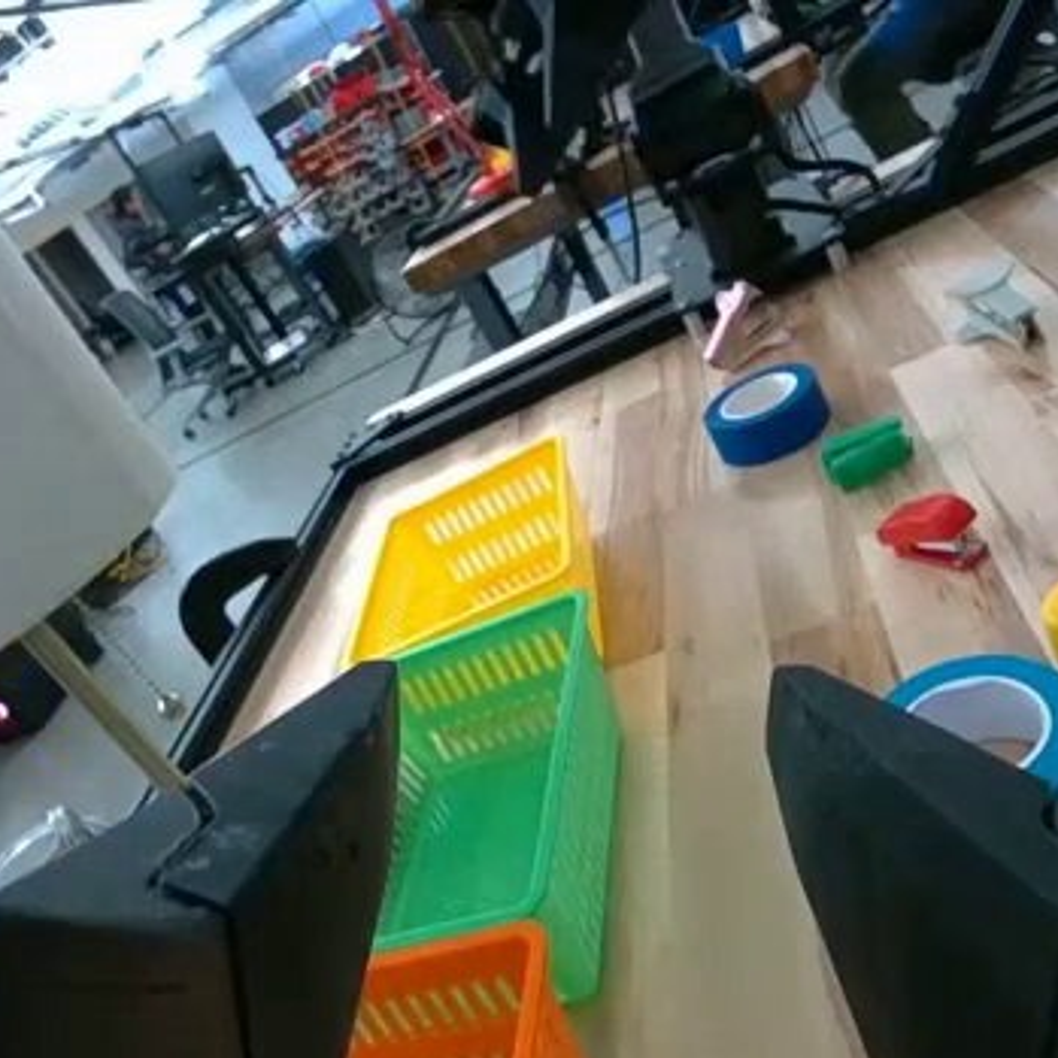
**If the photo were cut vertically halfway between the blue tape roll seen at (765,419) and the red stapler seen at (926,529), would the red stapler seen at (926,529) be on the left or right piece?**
right

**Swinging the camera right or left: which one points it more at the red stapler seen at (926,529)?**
right

